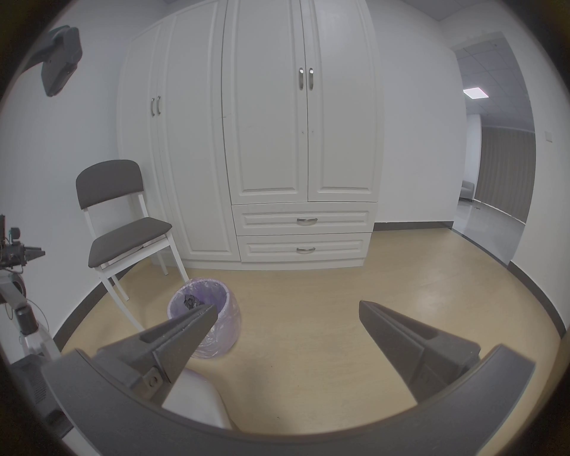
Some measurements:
Can you tell how far the surface at 273,259 is from the camera? Use cm.

The depth is 92 cm.

Can you tell how far the surface at 391,167 is from the camera? Use cm.

The depth is 118 cm.

Can you tell how far the surface at 196,110 is from the camera? Use cm.

The depth is 57 cm.

Can you tell how far the surface at 302,161 is from the camera? Use cm.

The depth is 69 cm.

Can you tell how far the surface at 408,251 is from the camera? Use cm.

The depth is 108 cm.

Can you tell how far the surface at 400,106 is from the camera? Use cm.

The depth is 93 cm.

What's the depth of the surface at 423,265 in this frame? Use cm.

Around 90 cm.

